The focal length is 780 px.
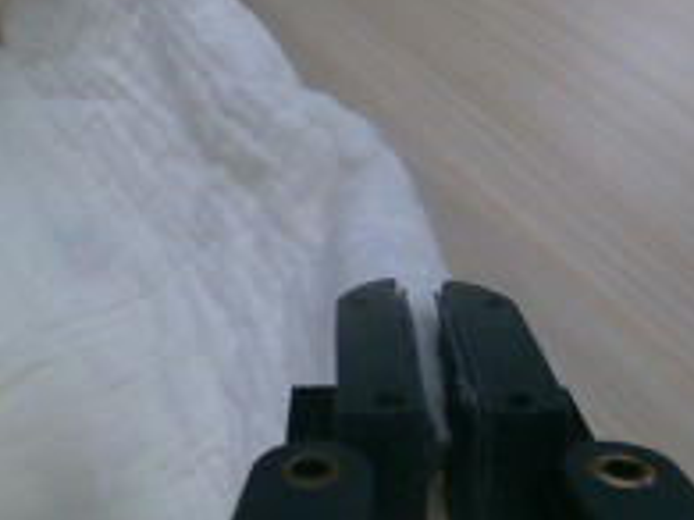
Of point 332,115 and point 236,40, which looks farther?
point 236,40

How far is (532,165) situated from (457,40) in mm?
75

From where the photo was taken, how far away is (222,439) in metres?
0.19

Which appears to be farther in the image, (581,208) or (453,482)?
(581,208)

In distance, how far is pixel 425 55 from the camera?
11.63 inches

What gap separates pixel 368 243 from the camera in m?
0.16

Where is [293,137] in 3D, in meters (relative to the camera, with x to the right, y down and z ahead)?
(-0.014, -0.032, 0.203)

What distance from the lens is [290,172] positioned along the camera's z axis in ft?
0.67

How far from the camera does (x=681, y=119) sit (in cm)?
25.9

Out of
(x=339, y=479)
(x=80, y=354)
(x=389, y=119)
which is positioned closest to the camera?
(x=339, y=479)

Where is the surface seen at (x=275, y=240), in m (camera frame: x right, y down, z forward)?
(-0.019, -0.005, 0.206)

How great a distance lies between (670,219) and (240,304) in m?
0.13

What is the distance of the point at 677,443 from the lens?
0.604 ft

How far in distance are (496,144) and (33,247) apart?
154 millimetres

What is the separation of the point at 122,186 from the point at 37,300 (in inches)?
1.84

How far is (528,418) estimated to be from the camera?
0.07 metres

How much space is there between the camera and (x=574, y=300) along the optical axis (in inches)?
8.43

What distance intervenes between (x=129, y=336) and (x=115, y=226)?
0.144ft

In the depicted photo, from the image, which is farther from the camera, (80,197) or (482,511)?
(80,197)

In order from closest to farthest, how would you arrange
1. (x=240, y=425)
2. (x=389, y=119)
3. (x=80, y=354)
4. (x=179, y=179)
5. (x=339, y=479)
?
1. (x=339, y=479)
2. (x=240, y=425)
3. (x=80, y=354)
4. (x=179, y=179)
5. (x=389, y=119)

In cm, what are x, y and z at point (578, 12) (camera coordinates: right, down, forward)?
(9.0, -9.6, 30.4)

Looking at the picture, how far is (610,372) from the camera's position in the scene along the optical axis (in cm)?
19.9

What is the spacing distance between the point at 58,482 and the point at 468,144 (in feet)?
0.53
